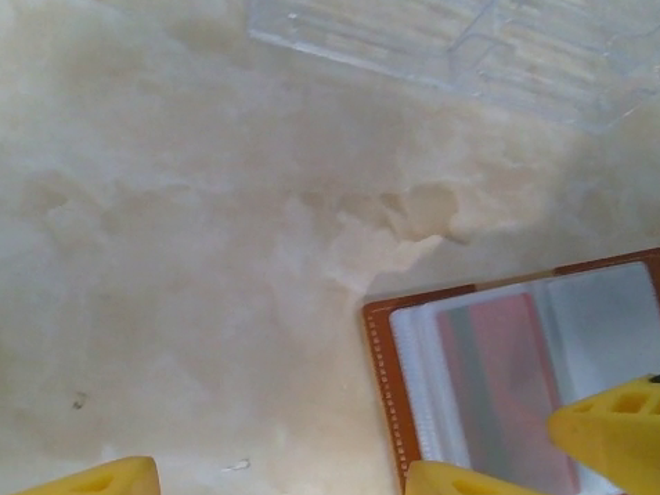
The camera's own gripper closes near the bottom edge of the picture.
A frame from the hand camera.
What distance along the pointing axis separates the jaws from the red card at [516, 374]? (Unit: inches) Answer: 4.5 inches
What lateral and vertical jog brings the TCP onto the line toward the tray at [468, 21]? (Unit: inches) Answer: 3.6 inches to the right, 2.9 inches up
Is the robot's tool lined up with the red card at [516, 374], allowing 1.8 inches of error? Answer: no
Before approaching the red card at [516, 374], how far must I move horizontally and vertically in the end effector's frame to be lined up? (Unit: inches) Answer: 3.8 inches to the right, 2.2 inches down
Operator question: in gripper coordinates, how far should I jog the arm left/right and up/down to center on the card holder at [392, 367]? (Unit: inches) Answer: 1.6 inches to the right, 1.8 inches down
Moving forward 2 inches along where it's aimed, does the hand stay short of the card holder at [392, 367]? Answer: yes
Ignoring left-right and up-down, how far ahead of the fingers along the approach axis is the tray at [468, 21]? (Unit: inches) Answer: 8.9 inches
